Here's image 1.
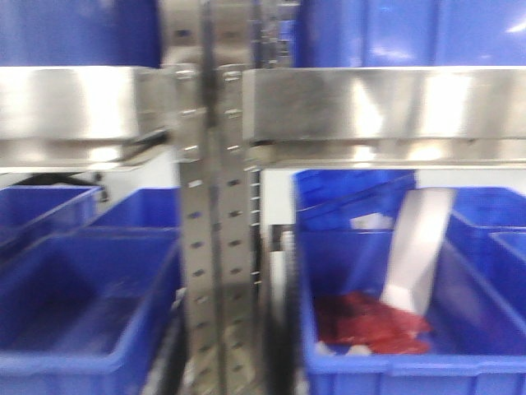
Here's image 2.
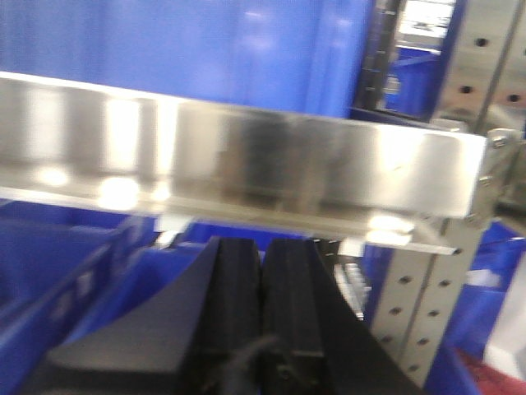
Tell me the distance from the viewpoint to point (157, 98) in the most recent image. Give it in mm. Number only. 301
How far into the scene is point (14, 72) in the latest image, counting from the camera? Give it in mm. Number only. 324
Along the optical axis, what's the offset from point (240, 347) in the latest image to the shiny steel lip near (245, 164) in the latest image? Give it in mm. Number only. 245
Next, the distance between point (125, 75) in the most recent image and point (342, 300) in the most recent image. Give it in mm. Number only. 312
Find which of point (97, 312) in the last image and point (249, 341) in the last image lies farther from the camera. point (97, 312) in the last image
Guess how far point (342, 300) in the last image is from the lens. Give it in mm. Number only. 87
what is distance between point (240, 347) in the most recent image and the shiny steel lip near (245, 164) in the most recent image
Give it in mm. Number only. 248
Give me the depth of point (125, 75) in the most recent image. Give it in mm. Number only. 347
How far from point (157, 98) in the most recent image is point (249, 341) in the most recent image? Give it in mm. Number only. 253
